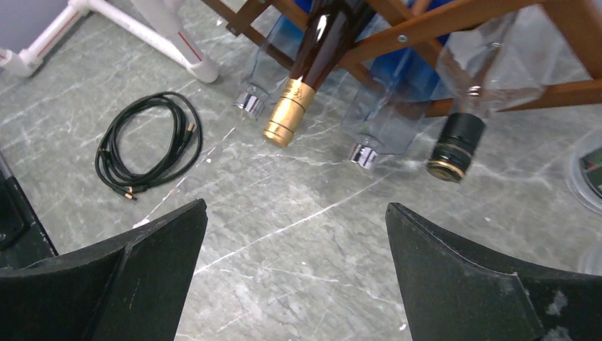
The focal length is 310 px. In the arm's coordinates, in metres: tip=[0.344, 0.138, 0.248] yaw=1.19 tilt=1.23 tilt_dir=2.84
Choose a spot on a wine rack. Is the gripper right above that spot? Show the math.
Wine rack: at (419, 25)
Where the gripper would land: (343, 251)
Offset right in the picture ≈ 0.085 m
Offset up in the picture ≈ 0.160 m
Picture right, in the arm's axes = (cos(yaw), sin(yaw)) = (cos(1.19), sin(1.19)) = (0.372, 0.928)
Picture up, in the arm's axes = (-sin(yaw), cos(yaw)) = (-0.928, 0.372)
Move = offset right * picture right + offset up * picture up = 0.085 * (0.372, 0.928) + 0.160 * (-0.928, 0.372) = (-0.117, 0.138) m
Target = tip + move = (0.344, 0.138) + (-0.117, 0.138) = (0.227, 0.276) m
Length of the move = sqrt((-0.117)^2 + 0.138^2) = 0.181 m
Lined up (within 0.02 m)? 0.181 >= 0.02, so no
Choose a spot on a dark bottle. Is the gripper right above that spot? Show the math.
Dark bottle: at (339, 17)
Where the gripper would land: (343, 251)
Offset right in the picture ≈ 0.020 m
Offset up in the picture ≈ 0.204 m
Picture right, in the arm's axes = (cos(yaw), sin(yaw)) = (cos(1.19), sin(1.19)) = (0.372, 0.928)
Picture up, in the arm's axes = (-sin(yaw), cos(yaw)) = (-0.928, 0.372)
Move = offset right * picture right + offset up * picture up = 0.020 * (0.372, 0.928) + 0.204 * (-0.928, 0.372) = (-0.182, 0.094) m
Target = tip + move = (0.344, 0.138) + (-0.182, 0.094) = (0.162, 0.232) m
Length of the move = sqrt((-0.182)^2 + 0.094^2) = 0.205 m
Lined up (within 0.02 m)? 0.205 >= 0.02, so no
